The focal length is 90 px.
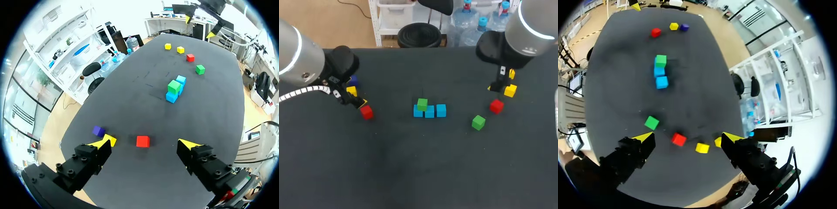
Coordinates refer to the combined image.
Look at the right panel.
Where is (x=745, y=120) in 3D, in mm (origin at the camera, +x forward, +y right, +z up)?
(1039, 717, -255)

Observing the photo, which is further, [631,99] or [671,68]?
[671,68]

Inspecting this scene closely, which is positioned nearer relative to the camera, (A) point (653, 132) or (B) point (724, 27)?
(A) point (653, 132)

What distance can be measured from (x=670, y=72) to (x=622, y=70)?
18.0 centimetres

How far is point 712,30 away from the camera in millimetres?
1733

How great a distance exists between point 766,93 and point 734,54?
132.6 cm

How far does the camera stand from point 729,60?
172.0 cm

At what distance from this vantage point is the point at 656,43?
30.4cm

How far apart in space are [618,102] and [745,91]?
55.39 inches

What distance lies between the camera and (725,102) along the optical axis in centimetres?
40.1

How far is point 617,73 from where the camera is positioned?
225 mm

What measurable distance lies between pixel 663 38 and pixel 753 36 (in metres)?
3.40

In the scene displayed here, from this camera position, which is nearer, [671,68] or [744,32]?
[671,68]

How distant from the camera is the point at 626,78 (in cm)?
24.0

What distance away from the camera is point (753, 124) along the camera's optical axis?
108.7 cm

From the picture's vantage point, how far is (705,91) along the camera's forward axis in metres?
0.36

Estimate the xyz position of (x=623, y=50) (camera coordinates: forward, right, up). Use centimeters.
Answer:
(24.0, -26.0, 19.7)
